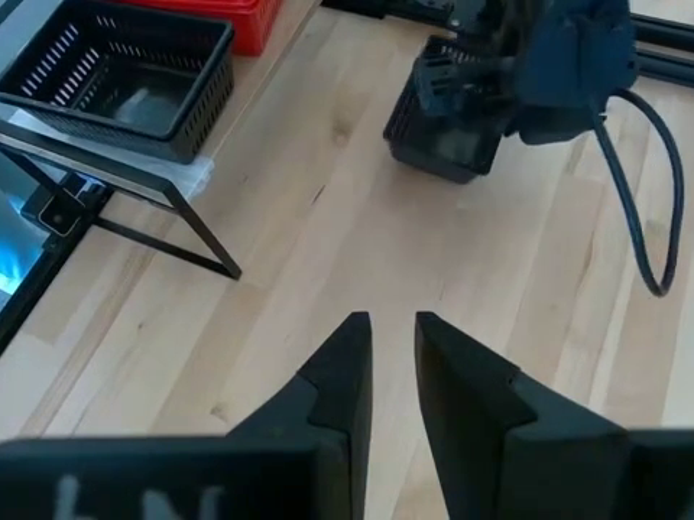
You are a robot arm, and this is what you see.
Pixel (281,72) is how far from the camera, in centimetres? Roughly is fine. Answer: Approximately 60 centimeters.
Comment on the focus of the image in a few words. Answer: Slightly soft and blurry overall.
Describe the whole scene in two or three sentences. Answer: A pale wooden work surface is seen from above, with a pair of dark gripper jaws at the bottom edge. A black basket and part of a red one sit at the upper left near a black metal frame. At the upper right, a dark robot arm with a looping cable is at another black basket.
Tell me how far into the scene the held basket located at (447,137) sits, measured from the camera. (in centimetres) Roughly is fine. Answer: Approximately 49 centimeters.
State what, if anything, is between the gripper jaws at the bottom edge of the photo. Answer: Nothing is between the jaws; they are open and empty.
